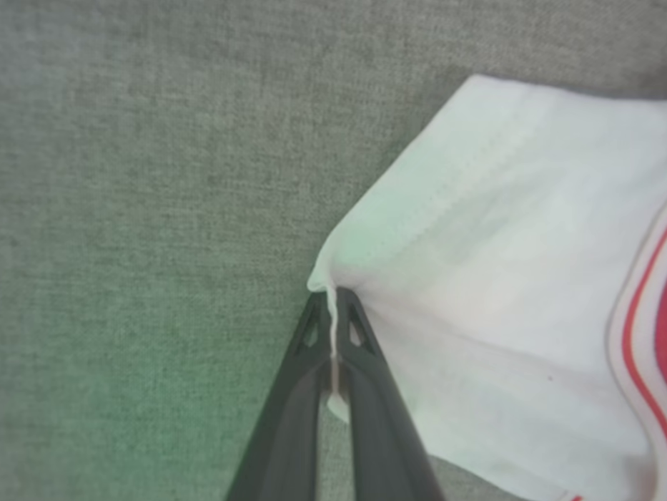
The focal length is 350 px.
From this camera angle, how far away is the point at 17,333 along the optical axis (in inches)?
3.27

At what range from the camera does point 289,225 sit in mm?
84

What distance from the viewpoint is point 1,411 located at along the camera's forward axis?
0.09 metres

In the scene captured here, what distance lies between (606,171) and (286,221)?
0.08m

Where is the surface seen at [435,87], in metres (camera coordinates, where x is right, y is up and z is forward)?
(0.024, 0.039, 0.081)

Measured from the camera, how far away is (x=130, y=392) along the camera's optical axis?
9.0 cm

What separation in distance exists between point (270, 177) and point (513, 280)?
6.8 centimetres

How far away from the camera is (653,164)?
86 millimetres

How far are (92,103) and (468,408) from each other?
120 mm

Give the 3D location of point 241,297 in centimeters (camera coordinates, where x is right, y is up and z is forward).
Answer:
(-2.3, -1.2, 8.8)

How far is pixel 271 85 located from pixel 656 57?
10.2 centimetres

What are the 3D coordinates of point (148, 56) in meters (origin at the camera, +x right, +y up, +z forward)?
(-0.039, 0.041, 0.072)

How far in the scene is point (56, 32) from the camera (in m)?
0.07

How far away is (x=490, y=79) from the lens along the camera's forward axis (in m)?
0.08

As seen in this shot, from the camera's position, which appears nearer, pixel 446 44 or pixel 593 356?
pixel 446 44

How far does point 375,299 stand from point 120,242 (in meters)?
0.06

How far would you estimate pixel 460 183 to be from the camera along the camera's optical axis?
0.08 metres

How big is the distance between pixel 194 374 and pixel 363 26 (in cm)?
9.4

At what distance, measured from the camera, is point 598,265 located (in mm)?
93

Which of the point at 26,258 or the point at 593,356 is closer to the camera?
the point at 26,258
